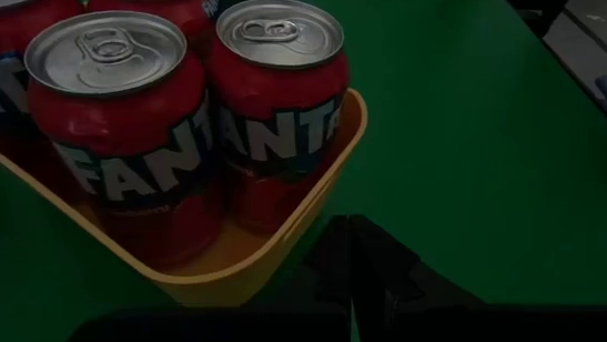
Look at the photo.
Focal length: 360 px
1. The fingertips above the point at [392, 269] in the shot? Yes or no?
Yes.
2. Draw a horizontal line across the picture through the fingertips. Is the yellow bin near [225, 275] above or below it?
The yellow bin near [225, 275] appears below the fingertips in the picture.
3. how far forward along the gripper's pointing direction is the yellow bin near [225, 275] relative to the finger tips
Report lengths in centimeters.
1.3 centimeters forward.
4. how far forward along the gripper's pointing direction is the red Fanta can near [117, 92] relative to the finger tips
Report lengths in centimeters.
2.3 centimeters forward.
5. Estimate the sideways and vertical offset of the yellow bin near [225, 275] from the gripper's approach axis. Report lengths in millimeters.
In the gripper frame, pointing the fingers straight at the yellow bin near [225, 275] calls for a shift of 42 millimeters to the left and 25 millimeters down.
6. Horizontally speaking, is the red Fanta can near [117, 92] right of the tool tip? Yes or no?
No
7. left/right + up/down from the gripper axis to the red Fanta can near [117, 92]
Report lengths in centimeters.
It's 7.5 centimeters to the left and 3.9 centimeters up.
